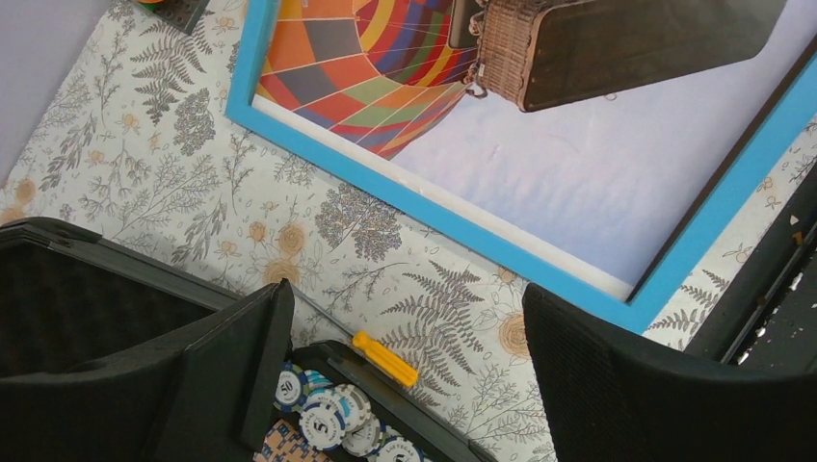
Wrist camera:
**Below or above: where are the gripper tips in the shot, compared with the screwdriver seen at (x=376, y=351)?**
Above.

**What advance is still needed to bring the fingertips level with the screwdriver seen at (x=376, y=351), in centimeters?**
~7.9 cm.

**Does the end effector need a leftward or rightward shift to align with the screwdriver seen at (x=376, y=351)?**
Left.

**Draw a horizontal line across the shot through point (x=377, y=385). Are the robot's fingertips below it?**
No.

